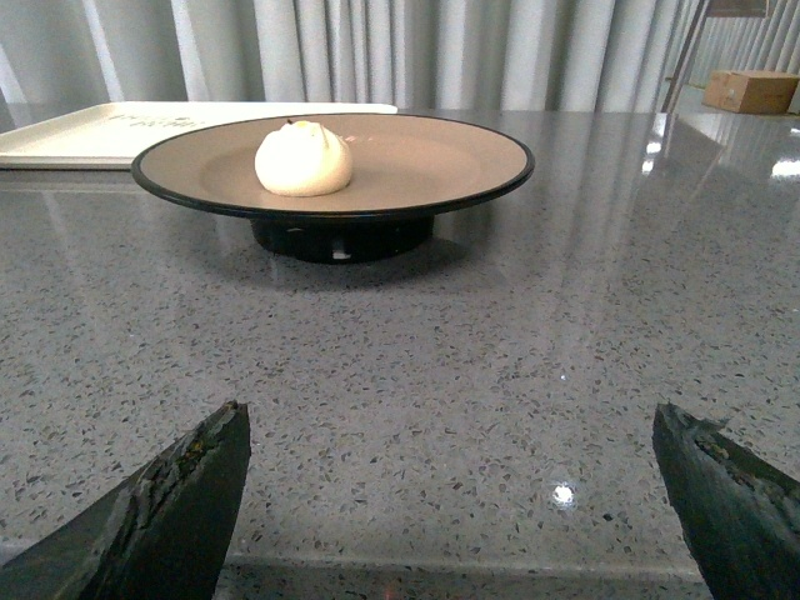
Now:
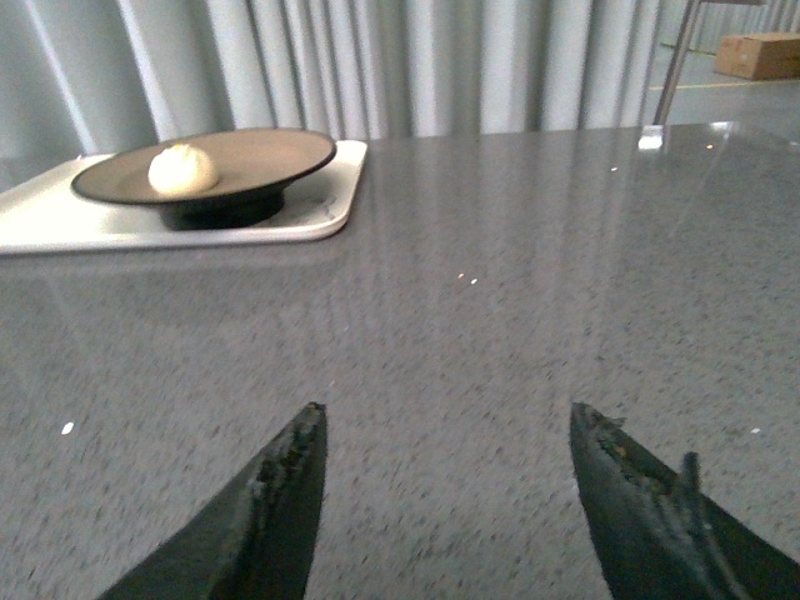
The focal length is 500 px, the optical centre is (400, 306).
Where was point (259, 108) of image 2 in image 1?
[291, 71]
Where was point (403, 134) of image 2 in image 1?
[426, 103]
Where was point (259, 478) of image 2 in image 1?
on the gripper
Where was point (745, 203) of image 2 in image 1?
[760, 170]
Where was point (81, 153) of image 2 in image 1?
[107, 104]
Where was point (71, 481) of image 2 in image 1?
[162, 321]
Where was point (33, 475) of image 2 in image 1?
[123, 316]
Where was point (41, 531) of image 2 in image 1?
[143, 352]
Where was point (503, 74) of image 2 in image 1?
[527, 55]
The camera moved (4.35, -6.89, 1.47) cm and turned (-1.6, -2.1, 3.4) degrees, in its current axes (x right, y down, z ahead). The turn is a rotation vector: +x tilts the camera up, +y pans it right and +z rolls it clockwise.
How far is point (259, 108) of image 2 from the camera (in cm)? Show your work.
In image 1: (291, 71)
Lens distortion: small
Corrected for the turn = (291, 71) rotated by (1.6, 2.1, -3.4) degrees = (295, 62)
Shift in y = 62 - 108 = -46 px
Pixels from centre = 62 - 306 = -244 px
Depth = (focal length · move down - pixels from centre · move ahead) / shift = (500 · (-6.89) - (-244) · 1.47) / (-46) = (-3445 - (-358.68)) / (-46) = -3086.32 / (-46) = 67.1 cm
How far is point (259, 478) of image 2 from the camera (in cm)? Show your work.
In image 1: it moves with the camera, so can't triangulate
Depth ≈ 7.4 cm
